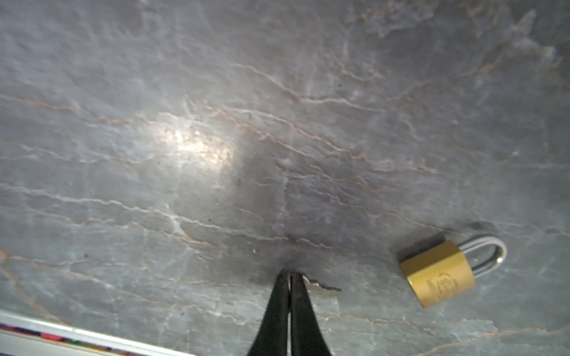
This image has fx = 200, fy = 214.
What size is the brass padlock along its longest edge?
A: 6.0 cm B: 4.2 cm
B: 4.2 cm
